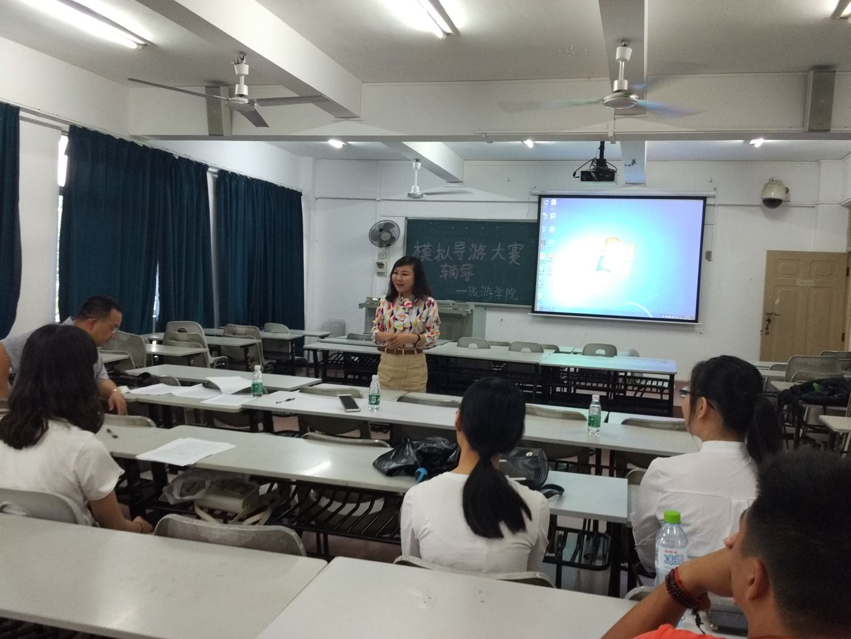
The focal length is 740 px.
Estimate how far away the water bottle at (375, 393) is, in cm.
398.6
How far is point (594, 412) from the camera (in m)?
3.431
